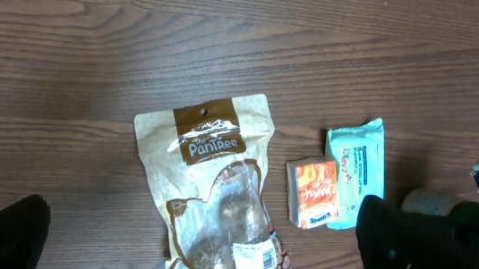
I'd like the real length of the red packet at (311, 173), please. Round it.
8cm
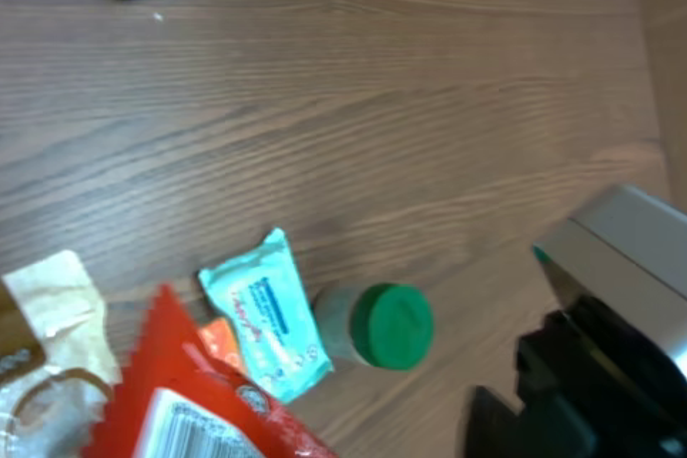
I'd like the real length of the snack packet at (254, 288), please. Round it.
12cm
